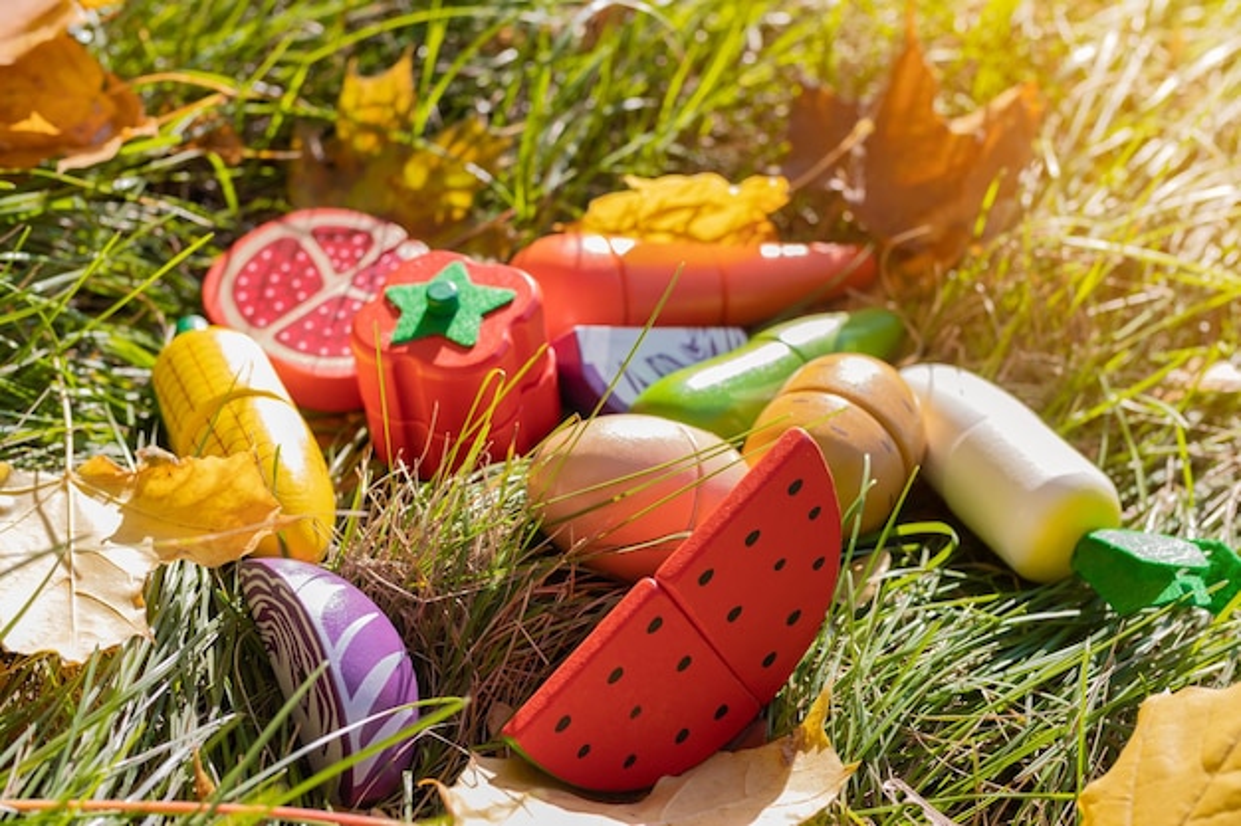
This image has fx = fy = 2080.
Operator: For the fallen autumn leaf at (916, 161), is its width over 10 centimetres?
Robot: no
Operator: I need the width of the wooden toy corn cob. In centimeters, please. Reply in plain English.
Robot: Measured across, the wooden toy corn cob comes to 3.2 centimetres.
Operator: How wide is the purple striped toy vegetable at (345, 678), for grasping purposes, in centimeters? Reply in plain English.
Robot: Side to side, the width of the purple striped toy vegetable at (345, 678) is about 2.9 centimetres.
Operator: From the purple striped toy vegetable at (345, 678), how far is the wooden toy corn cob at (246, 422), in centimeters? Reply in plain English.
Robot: The 3D distance between the purple striped toy vegetable at (345, 678) and the wooden toy corn cob at (246, 422) comes to 8.5 centimetres.
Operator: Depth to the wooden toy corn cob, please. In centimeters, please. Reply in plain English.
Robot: The camera is separated from the wooden toy corn cob by 51.7 centimetres.
